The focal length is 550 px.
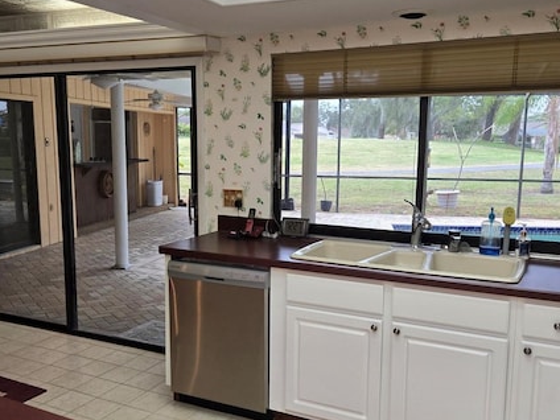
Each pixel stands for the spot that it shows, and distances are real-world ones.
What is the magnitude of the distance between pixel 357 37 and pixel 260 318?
165 centimetres

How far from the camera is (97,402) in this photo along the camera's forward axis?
3147 millimetres

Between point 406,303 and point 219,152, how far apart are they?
1681 mm

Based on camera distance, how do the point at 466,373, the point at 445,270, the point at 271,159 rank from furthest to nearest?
the point at 271,159 > the point at 445,270 > the point at 466,373

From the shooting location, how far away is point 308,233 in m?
3.41

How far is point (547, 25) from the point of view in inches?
106

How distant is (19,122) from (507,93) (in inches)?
192

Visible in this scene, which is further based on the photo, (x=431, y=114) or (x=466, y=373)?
(x=431, y=114)

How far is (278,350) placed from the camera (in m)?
2.84

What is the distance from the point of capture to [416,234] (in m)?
3.00

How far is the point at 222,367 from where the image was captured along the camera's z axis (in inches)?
117

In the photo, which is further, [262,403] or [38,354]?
[38,354]

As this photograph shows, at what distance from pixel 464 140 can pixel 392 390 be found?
150 centimetres

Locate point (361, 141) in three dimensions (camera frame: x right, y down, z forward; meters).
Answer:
(0.52, -0.43, 3.55)

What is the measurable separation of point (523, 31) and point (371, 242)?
1.34 m

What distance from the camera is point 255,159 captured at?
11.5ft

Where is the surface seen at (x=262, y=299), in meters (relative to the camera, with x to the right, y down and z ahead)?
(-0.09, 0.46, 2.81)

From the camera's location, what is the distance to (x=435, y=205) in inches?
128

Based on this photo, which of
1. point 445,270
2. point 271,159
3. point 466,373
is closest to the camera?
point 466,373

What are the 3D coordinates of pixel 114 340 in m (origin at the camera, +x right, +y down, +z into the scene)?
(-1.24, 0.98, 4.10)

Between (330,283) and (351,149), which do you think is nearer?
(330,283)

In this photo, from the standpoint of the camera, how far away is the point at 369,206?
360 cm

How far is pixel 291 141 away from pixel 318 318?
132 centimetres
